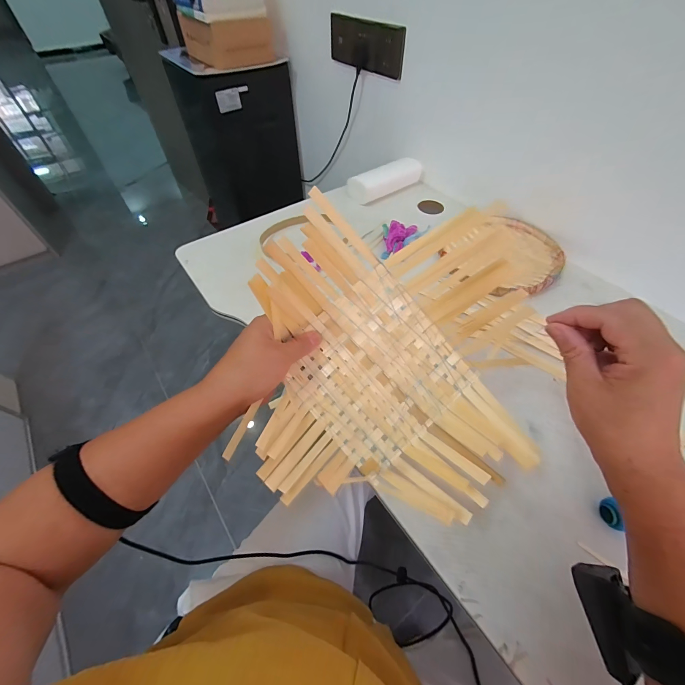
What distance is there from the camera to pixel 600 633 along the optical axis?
0.822ft

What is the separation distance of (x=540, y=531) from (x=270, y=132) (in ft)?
4.03

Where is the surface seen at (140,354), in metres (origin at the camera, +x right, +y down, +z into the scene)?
(-0.855, 0.053, 1.313)

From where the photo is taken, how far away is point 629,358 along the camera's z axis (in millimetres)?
215

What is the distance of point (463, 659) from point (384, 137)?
1.15 m

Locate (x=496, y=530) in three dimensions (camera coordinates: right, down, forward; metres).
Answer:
(0.165, 0.201, 0.333)

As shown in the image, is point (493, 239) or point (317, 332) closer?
point (493, 239)

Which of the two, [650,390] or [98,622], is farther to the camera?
[98,622]

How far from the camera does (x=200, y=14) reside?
780 millimetres

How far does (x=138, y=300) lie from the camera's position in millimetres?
1529

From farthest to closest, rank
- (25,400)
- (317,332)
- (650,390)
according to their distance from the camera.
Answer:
(25,400) → (317,332) → (650,390)

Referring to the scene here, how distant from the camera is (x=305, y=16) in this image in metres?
0.87

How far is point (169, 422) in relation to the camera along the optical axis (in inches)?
10.34

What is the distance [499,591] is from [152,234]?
7.476 feet

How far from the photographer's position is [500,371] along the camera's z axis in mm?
454

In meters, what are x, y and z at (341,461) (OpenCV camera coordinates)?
(-0.001, 0.119, 0.310)

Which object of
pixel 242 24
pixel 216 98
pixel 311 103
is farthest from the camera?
pixel 311 103

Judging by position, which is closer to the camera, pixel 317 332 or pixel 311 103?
pixel 317 332

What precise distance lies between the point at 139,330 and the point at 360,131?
3.958 ft

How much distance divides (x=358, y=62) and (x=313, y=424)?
0.88 m

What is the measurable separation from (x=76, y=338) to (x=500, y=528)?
1.66 metres

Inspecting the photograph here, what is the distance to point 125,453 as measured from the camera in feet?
0.85

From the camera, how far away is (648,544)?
21.4 centimetres
